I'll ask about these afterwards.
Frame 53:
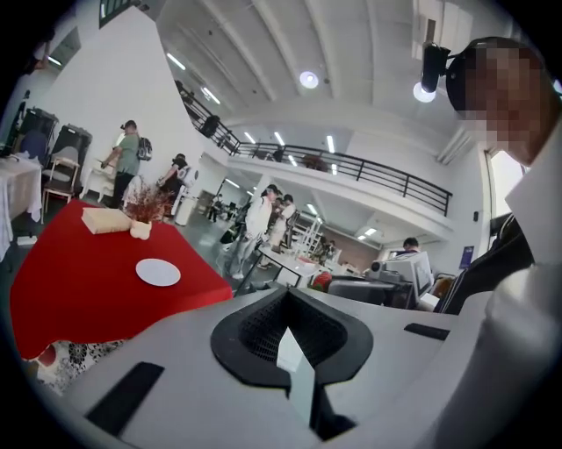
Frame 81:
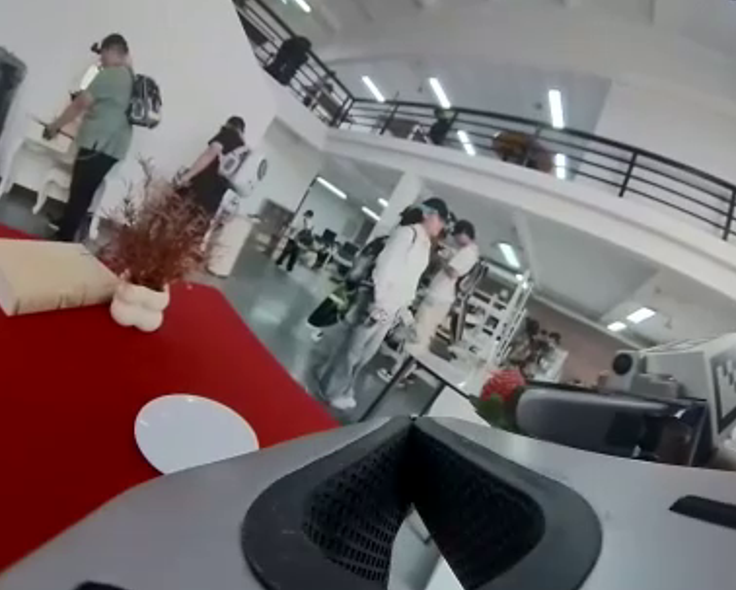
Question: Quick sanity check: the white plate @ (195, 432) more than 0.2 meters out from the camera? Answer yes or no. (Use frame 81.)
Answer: yes

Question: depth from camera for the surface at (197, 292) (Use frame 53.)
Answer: The image puts the surface at (197, 292) at a depth of 0.37 meters.

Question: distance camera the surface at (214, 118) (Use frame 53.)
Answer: The z-distance from the camera to the surface at (214, 118) is 3.75 meters.

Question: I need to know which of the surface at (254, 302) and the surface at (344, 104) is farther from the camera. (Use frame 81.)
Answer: Comparing how far the surface at (254, 302) and the surface at (344, 104) are from the camera, the farther is the surface at (344, 104).

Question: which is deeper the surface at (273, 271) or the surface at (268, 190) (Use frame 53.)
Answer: From the camera's viewpoint, the farther of the surface at (273, 271) and the surface at (268, 190) is the surface at (273, 271).

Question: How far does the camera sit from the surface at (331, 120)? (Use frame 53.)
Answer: The surface at (331, 120) lies at roughly 3.62 meters from the camera.

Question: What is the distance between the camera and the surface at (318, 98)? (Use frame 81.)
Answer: The surface at (318, 98) is at a depth of 4.69 meters.

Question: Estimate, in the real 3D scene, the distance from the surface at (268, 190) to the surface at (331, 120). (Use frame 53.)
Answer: In the real scene, the surface at (268, 190) and the surface at (331, 120) are separated by 3.81 meters, point to point.

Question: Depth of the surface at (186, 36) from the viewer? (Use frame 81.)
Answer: Looking through the camera, the surface at (186, 36) is about 2.01 meters away.

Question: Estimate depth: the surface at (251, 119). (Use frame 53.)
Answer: The distance between the lens and the surface at (251, 119) is 4.61 meters.

